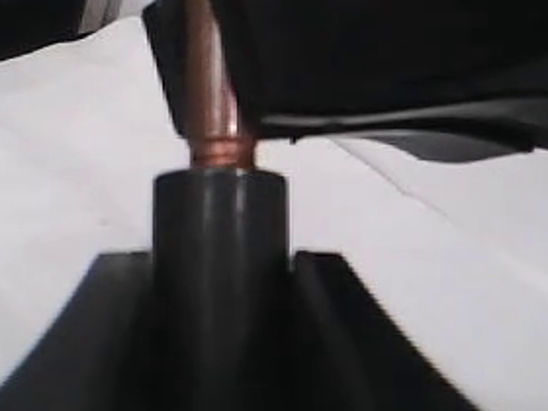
Input: what depth is the copper bolt at (204, 22) at
a. 124mm b. 182mm c. 266mm
Output: a.
Input: Say the depth of the black sleeve at (216, 323).
a. 111mm b. 55mm
Output: a.
Input: depth from camera for the surface at (278, 374)
a. 113mm b. 33mm c. 61mm d. 209mm
Output: a.
Input: Taking depth into account, what's the distance between the surface at (278, 374) and the copper bolt at (204, 22)?
a. 45mm b. 27mm
Output: a.
Input: What distance separates the surface at (145, 394) from the black sleeve at (216, 323)? [mm]
Output: 11mm
Input: What's the distance from my viewpoint to the surface at (26, 53)?
a. 1806mm b. 8136mm c. 3833mm d. 851mm
Output: d.
Input: As seen in the photo, which lies farther from the camera: the surface at (69, 259) or the surface at (462, 10)?
a. the surface at (462, 10) b. the surface at (69, 259)
Output: b.
